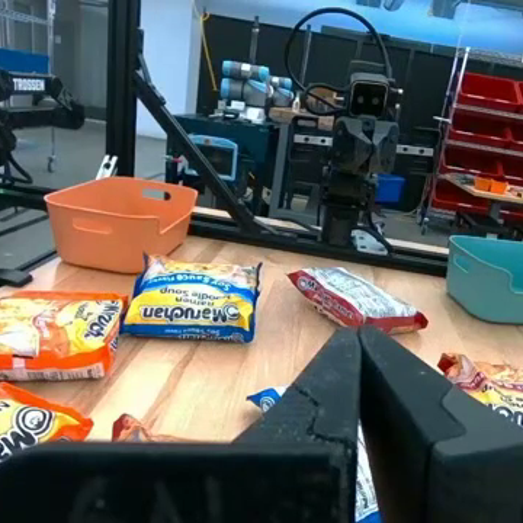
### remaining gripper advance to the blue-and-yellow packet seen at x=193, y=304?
Approximately 31.2 centimetres.

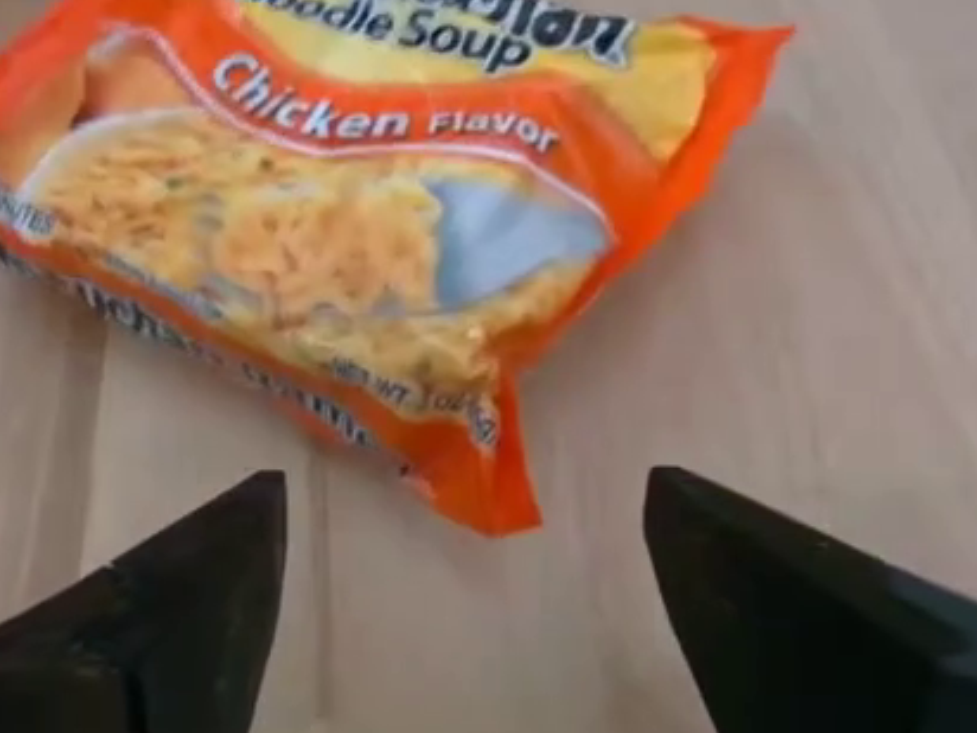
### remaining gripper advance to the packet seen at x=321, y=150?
Approximately 5.1 centimetres.

